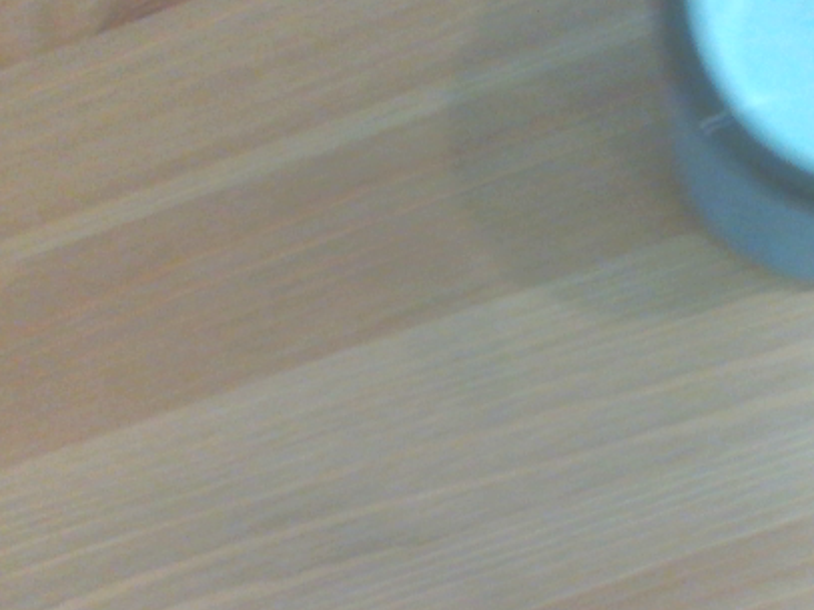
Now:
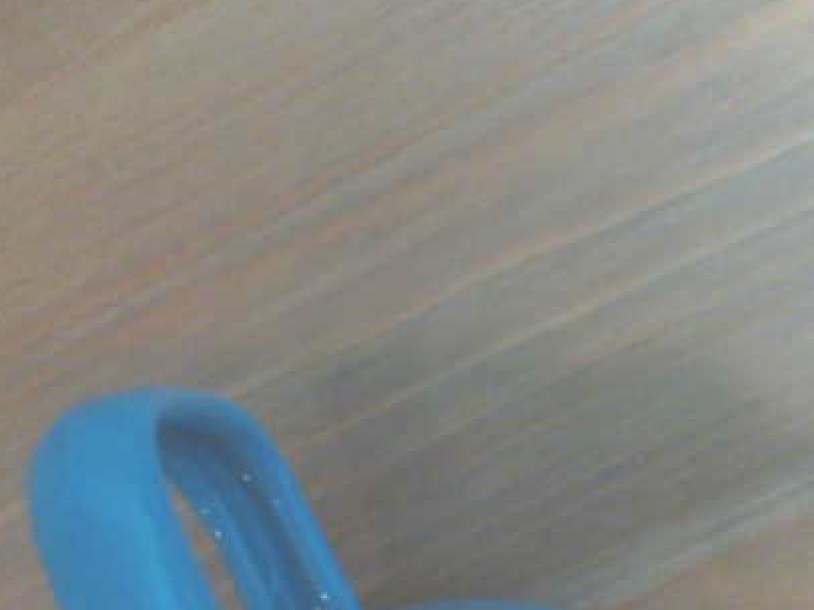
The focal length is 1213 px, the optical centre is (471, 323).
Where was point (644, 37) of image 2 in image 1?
out of view
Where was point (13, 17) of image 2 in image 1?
out of view
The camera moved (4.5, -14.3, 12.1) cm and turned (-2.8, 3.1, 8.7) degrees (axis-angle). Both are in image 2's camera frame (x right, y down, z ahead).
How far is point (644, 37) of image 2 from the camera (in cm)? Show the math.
In image 1: out of view, so can't triangulate
Depth ≈ 15.0 cm
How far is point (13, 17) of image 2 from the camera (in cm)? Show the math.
In image 1: out of view, so can't triangulate
Depth ≈ 15.8 cm
